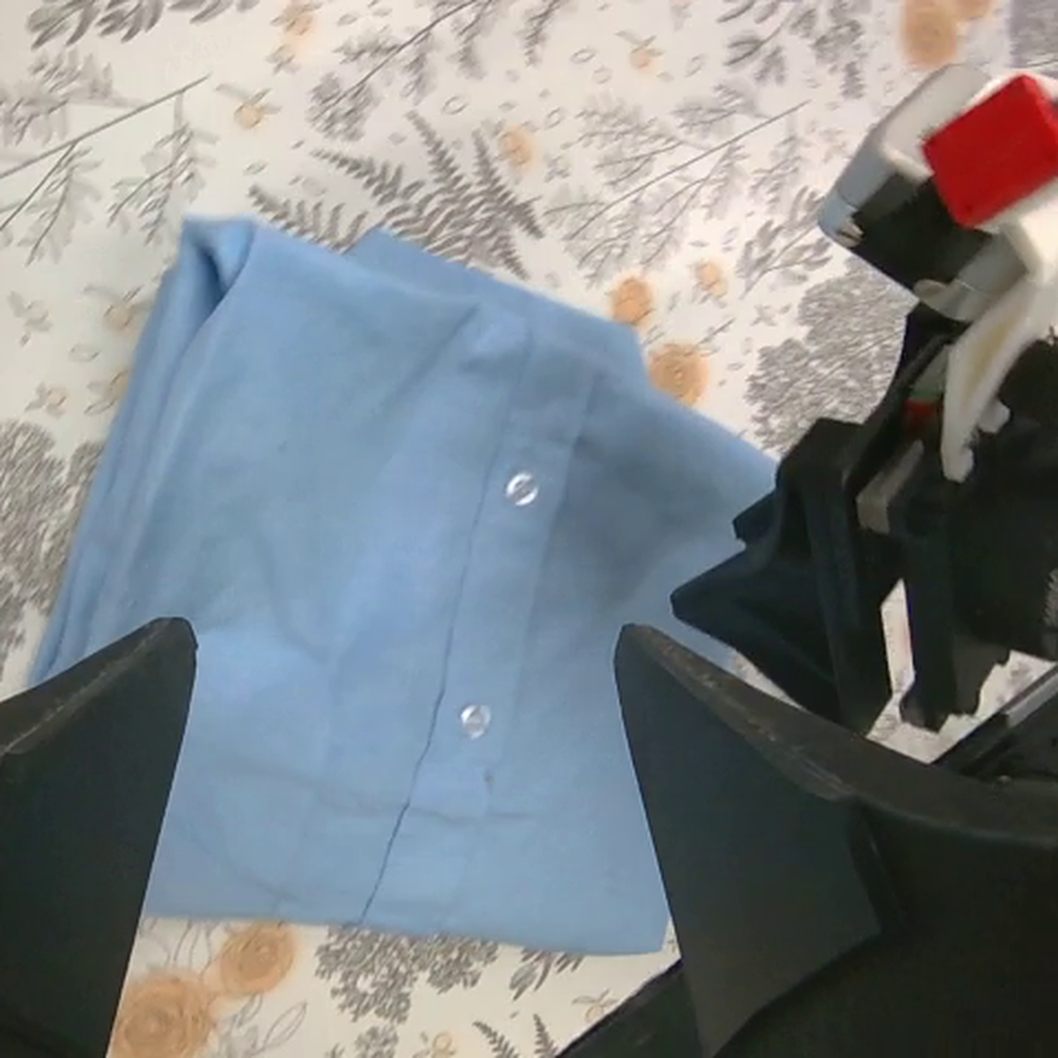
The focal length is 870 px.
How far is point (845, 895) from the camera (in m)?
0.072
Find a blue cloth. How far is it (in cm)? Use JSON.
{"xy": [406, 479], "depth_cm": 29.2}
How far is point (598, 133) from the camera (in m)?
0.364
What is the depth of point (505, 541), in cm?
30.8
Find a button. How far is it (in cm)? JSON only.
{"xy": [474, 717], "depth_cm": 30.1}
